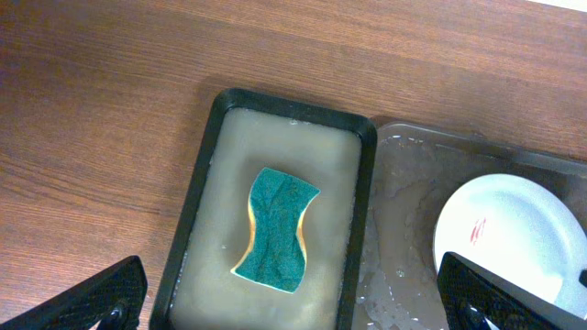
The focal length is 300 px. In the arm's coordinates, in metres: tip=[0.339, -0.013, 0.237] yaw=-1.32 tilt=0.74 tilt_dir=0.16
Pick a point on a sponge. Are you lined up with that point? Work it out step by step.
Sponge: at (271, 264)
Where the gripper would land, going straight down: (275, 258)
Gap right in the picture ≈ -0.004 m
Gap up in the picture ≈ -0.006 m
Picture right, in the arm's axes = (cos(yaw), sin(yaw)) = (cos(-1.32), sin(-1.32)) = (0.248, -0.969)
Picture up, in the arm's axes = (-sin(yaw), cos(yaw)) = (0.969, 0.248)
Move = gap right × picture right + gap up × picture up = -0.004 × (0.248, -0.969) + (-0.006) × (0.969, 0.248) = (-0.007, 0.002) m
New position = tip + move = (0.339, -0.013) + (-0.007, 0.002) = (0.332, -0.011) m
Length of the move = √((-0.007)² + 0.002²) = 0.007 m
Lined up (within 0.02 m)? 0.007 < 0.02, so yes
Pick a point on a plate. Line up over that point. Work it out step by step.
Plate: at (508, 225)
Where the gripper would land, going straight down: (275, 258)
Gap right in the picture ≈ 0.285 m
Gap up in the picture ≈ 0.037 m
Picture right, in the arm's axes = (cos(yaw), sin(yaw)) = (cos(-1.32), sin(-1.32)) = (0.248, -0.969)
Picture up, in the arm's axes = (-sin(yaw), cos(yaw)) = (0.969, 0.248)
Move = gap right × picture right + gap up × picture up = 0.285 × (0.248, -0.969) + 0.037 × (0.969, 0.248) = (0.107, -0.267) m
New position = tip + move = (0.339, -0.013) + (0.107, -0.267) = (0.446, -0.280) m
Length of the move = √(0.107² + (-0.267)²) = 0.288 m
Lined up before moving (within 0.02 m)? 0.288 ≥ 0.02, so no
